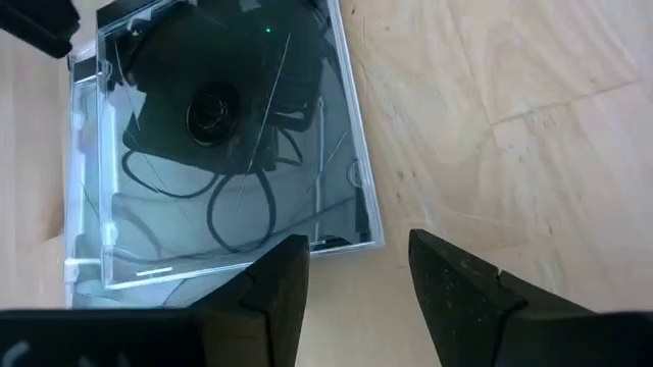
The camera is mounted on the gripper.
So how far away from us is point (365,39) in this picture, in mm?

~143 millimetres

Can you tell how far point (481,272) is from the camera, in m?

~0.073 metres

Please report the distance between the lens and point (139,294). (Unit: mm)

~155 millimetres

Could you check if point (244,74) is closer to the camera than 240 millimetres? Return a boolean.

True

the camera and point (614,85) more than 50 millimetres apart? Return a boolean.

True

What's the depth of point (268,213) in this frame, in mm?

~143 millimetres

